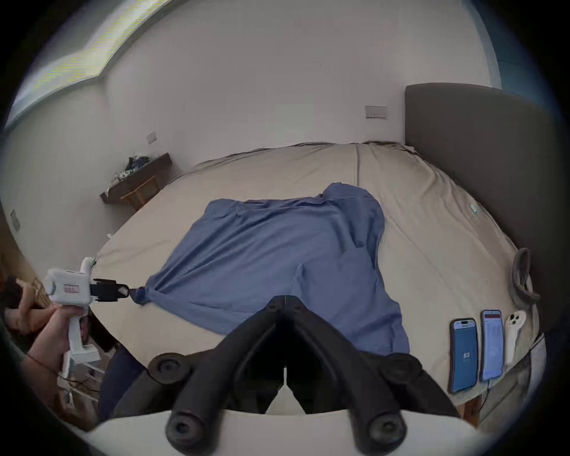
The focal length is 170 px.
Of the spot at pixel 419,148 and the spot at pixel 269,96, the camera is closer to the spot at pixel 419,148.
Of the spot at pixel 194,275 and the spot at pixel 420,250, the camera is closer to the spot at pixel 420,250.
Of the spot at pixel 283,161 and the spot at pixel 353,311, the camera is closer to the spot at pixel 353,311.
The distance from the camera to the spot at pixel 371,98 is 90.1 cm.
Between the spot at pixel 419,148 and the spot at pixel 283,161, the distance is 94.6 cm.
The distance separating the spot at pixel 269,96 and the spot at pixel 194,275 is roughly 130.5 cm.
